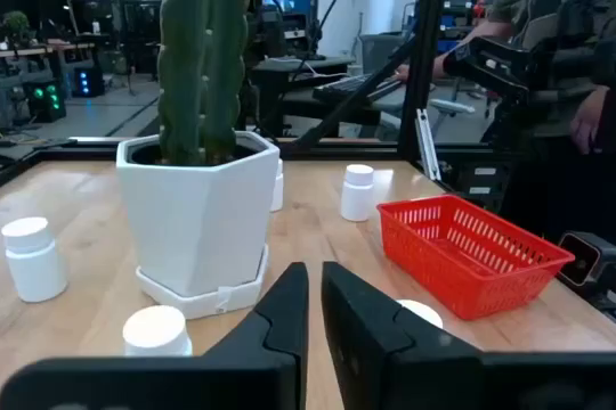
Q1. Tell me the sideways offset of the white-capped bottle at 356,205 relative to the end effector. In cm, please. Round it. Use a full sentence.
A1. The side offset from the fingertips to the white-capped bottle at 356,205 works out to 10 cm to the right.

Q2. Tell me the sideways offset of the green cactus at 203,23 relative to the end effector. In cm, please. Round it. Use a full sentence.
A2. The side offset from the fingertips to the green cactus at 203,23 works out to 6 cm to the left.

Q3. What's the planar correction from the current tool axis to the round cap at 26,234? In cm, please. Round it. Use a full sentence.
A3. The alignment correction needed for the round cap at 26,234 in the tool frame is 23 cm to the left and 7 cm down.

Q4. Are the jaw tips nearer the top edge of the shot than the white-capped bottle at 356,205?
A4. No.

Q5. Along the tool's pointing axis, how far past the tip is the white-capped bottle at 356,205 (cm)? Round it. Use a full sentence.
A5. Moving straight along its axis, the tool tip reaches the level of the white-capped bottle at 356,205 after 37 cm.

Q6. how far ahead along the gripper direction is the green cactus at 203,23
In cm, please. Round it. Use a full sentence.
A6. Along the gripper's pointing direction, the green cactus at 203,23 lies ahead of the fingertips by 19 cm.

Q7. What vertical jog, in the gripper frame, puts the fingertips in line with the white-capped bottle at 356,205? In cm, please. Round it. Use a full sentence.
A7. The TCP, moving up or down in the end effector's frame to center on the white-capped bottle at 356,205, needs to go 11 cm down.

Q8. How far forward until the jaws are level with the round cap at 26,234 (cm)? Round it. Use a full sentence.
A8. Along where the gripper points, the separation between its tips and the round cap at 26,234 is 19 cm.

